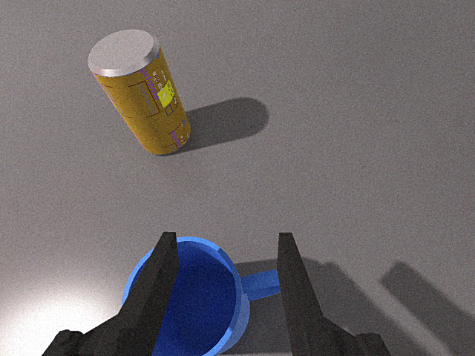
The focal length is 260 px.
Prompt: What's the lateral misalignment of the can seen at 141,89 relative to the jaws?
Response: For the can seen at 141,89: 83 mm to the left.

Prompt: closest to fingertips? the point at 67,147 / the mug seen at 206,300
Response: It would be the mug seen at 206,300.

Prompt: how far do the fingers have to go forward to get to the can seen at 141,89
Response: Approx. 131 mm.

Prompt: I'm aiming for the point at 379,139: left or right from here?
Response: The answer is right.

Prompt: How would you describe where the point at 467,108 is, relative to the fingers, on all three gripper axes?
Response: The fingertips need to go 280 mm to the right, 49 mm up and 211 mm forward.

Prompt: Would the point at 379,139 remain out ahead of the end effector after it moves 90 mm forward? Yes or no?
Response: yes

